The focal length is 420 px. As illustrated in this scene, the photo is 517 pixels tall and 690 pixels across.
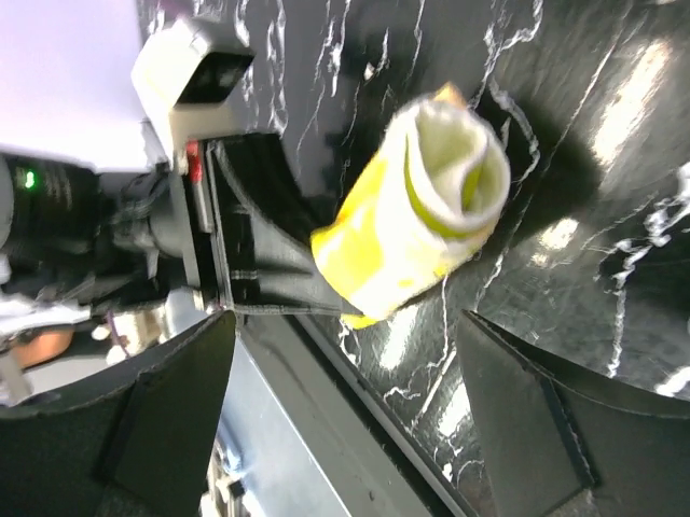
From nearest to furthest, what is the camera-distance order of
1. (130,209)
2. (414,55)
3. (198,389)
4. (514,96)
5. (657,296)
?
(198,389) → (657,296) → (514,96) → (414,55) → (130,209)

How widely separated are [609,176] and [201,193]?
0.20 m

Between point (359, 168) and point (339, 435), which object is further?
point (339, 435)

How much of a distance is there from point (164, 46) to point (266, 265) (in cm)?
12.6

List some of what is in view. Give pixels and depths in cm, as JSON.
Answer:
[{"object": "roll", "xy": [415, 215], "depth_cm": 14.5}]

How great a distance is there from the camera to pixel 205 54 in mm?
208

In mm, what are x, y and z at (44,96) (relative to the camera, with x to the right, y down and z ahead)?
(-420, -230, 576)

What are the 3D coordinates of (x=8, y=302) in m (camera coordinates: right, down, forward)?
(-0.236, 0.027, 0.289)

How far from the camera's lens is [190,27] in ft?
0.69

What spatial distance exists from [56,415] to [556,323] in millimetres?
171

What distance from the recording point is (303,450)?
44.8cm

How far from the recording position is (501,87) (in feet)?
0.55

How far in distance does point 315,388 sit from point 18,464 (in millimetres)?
341

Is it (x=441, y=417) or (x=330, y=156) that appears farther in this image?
(x=330, y=156)

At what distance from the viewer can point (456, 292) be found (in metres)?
0.21

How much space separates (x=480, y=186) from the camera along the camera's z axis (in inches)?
5.82

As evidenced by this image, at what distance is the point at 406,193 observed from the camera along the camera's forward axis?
14.3 centimetres

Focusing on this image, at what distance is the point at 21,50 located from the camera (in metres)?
0.53
